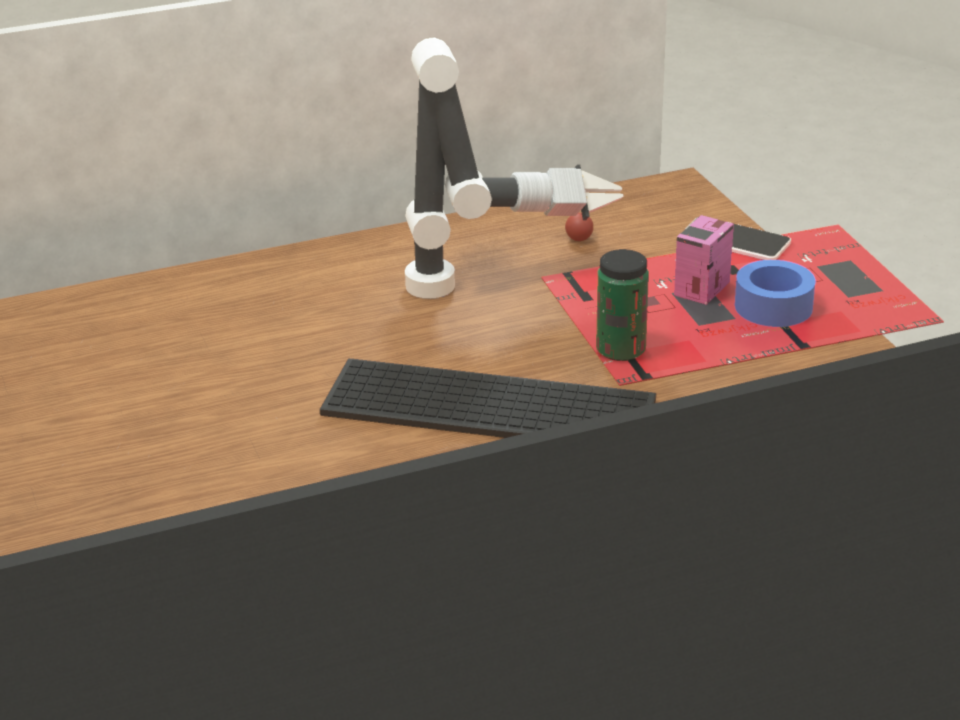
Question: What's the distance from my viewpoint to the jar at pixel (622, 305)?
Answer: 2.32 m.

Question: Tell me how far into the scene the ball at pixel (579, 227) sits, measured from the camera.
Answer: 2.65 m.

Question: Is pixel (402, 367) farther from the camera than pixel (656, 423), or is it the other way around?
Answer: Pixel (402, 367).

